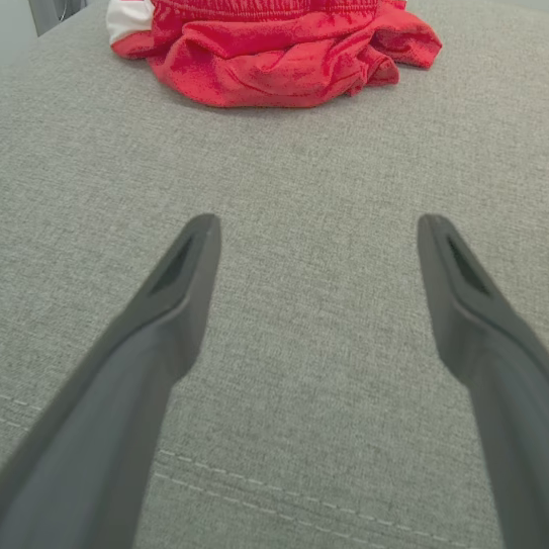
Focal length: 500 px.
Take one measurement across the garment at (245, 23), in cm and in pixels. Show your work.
Actual size ≈ 20.2 cm
Edges: (107, 23), (425, 23)
Apparent size = 425 - 107 = 318 px
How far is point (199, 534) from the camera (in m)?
0.17
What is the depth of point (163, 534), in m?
0.18
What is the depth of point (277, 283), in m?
0.21
